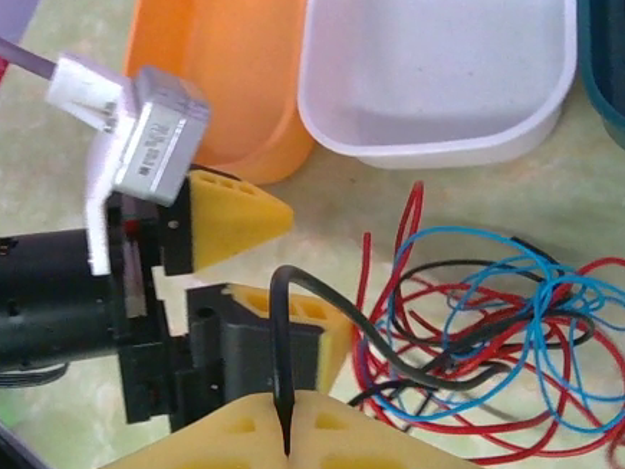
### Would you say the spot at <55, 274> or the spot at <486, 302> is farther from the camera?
spot at <486, 302>

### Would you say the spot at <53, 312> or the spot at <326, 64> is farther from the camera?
spot at <326, 64>

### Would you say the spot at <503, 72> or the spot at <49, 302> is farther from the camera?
spot at <503, 72>

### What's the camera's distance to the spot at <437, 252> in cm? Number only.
36.8

